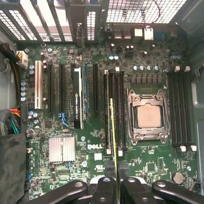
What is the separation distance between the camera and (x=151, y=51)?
0.329 metres

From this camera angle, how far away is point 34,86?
305 mm

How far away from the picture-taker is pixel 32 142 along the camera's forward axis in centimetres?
29.7

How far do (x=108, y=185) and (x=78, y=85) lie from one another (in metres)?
0.165

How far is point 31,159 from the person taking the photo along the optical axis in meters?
0.294

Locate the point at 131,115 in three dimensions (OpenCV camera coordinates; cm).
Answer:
(5.4, 2.6, 31.1)

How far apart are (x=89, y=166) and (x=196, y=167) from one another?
0.201m

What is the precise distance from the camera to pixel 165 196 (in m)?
0.092

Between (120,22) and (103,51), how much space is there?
0.202 ft

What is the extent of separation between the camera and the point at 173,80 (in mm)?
323

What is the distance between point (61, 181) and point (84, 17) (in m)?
0.269

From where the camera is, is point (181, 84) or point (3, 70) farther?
point (181, 84)

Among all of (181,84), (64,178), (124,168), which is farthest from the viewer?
(181,84)

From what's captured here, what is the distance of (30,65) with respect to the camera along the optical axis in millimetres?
310

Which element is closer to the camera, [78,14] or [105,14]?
[78,14]

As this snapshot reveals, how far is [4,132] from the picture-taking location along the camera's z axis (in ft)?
0.761

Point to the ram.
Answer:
(113,128)

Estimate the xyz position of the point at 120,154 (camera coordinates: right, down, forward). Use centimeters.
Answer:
(3.2, 9.1, 28.6)
